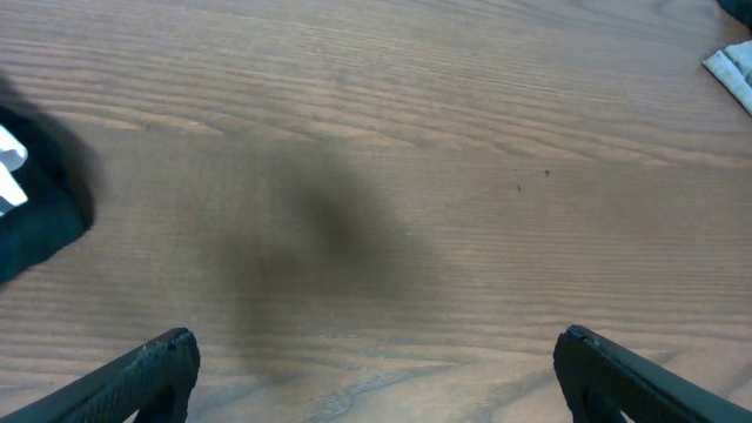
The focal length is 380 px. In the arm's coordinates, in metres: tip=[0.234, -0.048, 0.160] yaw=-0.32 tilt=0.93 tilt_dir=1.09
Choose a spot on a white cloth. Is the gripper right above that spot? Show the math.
White cloth: pixel (14, 153)
Where the gripper would land: (320, 379)
Error right in the picture ~ -0.172 m
Error up in the picture ~ 0.101 m
Picture right, in the arm's axes = (cos(yaw), sin(yaw)) = (cos(-0.32), sin(-0.32)) = (0.949, -0.315)
Picture up, in the arm's axes = (-sin(yaw), cos(yaw)) = (0.315, 0.949)
Move = error right * picture right + error up * picture up = -0.172 * (0.949, -0.315) + 0.101 * (0.315, 0.949) = (-0.131, 0.150) m
Goal = tip + move = (0.234, -0.048) + (-0.131, 0.150) = (0.103, 0.102) m
Distance to move = sqrt((-0.131)**2 + 0.150**2) = 0.199 m
Lined up (within 0.02 m)? 0.199 >= 0.02, so no
